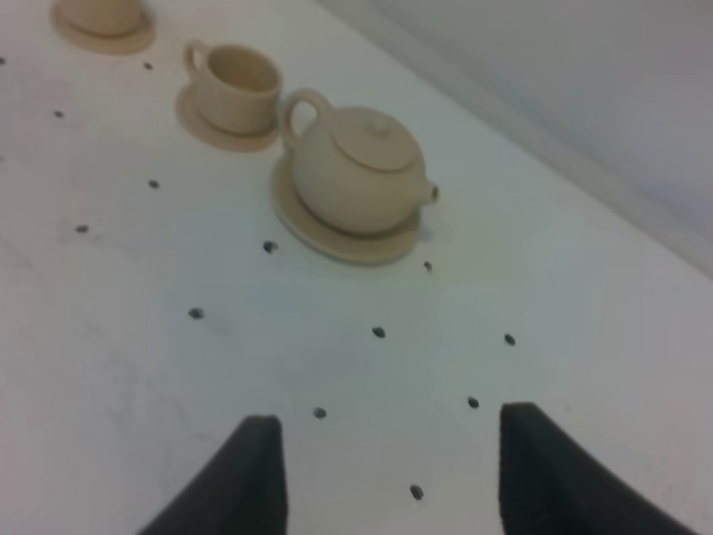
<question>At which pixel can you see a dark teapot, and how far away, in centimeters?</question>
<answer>I don't see the dark teapot anywhere in the frame.</answer>
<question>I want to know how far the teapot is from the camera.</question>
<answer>Roughly 40.7 cm</answer>
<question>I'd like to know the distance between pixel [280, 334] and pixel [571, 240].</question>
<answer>Roughly 26.4 cm</answer>
